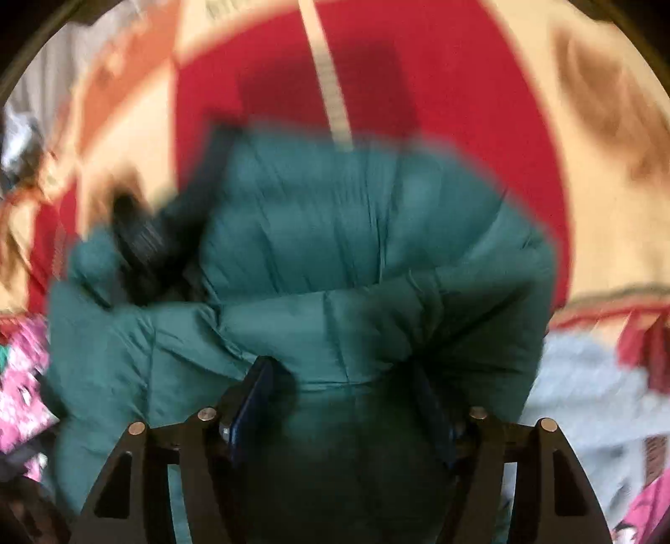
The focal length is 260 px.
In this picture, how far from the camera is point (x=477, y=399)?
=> About 3.4 inches
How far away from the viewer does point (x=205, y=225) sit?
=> About 4.8 inches
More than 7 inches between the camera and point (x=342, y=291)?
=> No
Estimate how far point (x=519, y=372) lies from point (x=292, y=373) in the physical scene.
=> About 3.9 inches
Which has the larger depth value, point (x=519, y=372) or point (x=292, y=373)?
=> Point (x=292, y=373)
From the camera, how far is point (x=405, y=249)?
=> About 3.9 inches
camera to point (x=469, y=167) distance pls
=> About 3.5 inches
